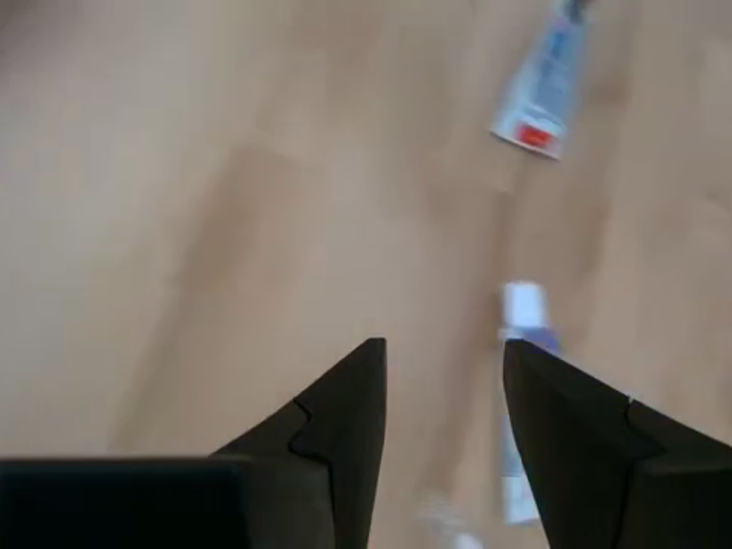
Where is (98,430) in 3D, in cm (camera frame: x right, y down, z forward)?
(-10.6, 6.2, 20.2)

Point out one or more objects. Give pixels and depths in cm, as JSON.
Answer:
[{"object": "red-marked tube", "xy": [540, 99], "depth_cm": 25.2}]

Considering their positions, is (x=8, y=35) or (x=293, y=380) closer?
(x=293, y=380)

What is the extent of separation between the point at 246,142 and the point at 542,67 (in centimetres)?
15.6

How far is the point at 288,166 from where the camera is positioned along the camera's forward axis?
9.37 inches

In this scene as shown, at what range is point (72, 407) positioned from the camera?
20.4cm

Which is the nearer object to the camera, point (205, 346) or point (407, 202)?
point (205, 346)

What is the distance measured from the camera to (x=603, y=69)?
27.2 centimetres

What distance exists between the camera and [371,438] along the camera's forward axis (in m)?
0.085

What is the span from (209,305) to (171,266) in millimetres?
24

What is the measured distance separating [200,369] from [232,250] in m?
0.053

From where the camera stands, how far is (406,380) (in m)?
0.218

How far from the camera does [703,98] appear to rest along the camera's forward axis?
27.5cm

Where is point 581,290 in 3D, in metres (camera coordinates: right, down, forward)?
(0.107, 0.008, 0.237)

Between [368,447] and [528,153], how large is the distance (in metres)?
0.211

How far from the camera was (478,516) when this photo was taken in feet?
0.679

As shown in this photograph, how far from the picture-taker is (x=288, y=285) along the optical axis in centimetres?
22.4

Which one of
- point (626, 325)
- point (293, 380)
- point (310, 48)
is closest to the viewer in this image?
point (293, 380)
